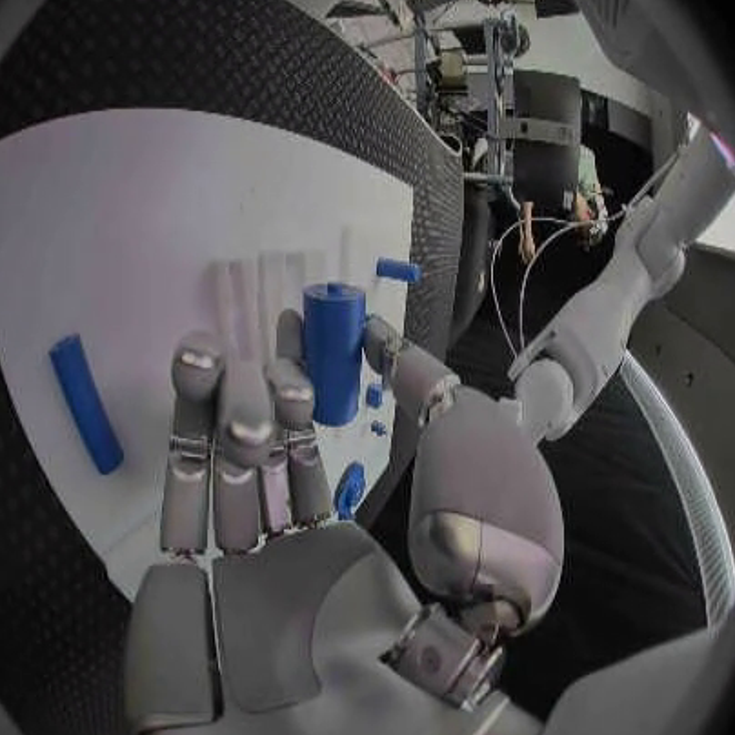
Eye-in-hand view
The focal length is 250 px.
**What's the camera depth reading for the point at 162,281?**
8.8 centimetres

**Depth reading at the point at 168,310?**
9.3 centimetres

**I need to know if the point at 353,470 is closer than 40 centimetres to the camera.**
yep

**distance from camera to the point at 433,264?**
44.7 centimetres

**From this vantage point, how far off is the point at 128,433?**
8.2 centimetres

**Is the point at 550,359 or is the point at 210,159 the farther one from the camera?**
the point at 550,359

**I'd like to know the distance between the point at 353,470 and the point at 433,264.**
33.4 centimetres

